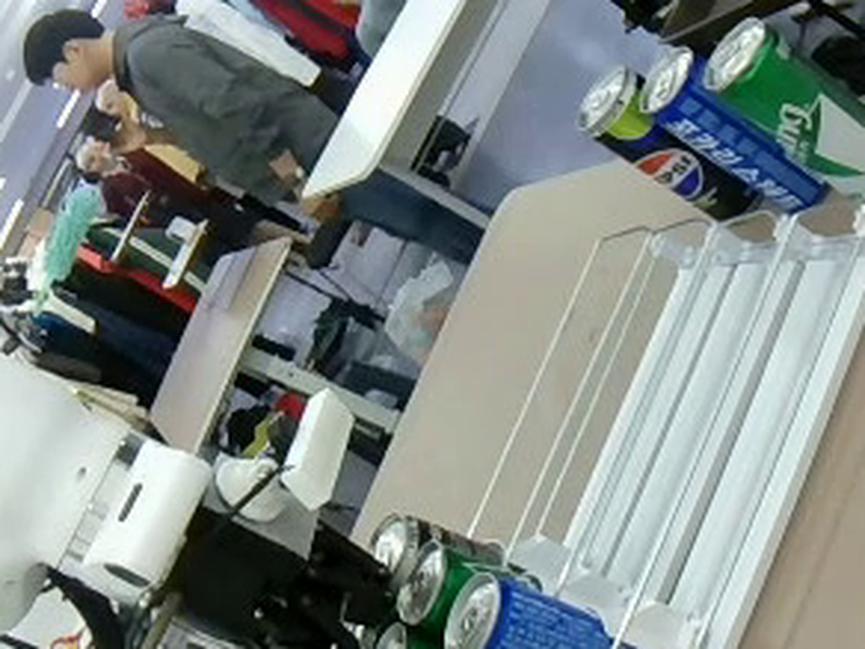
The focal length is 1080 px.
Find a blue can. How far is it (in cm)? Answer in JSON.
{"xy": [682, 108], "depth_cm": 64.1}
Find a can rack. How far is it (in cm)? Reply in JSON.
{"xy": [682, 443], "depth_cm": 70.0}
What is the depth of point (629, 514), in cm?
72.1
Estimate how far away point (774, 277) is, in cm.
68.7
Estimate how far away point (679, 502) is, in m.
0.677
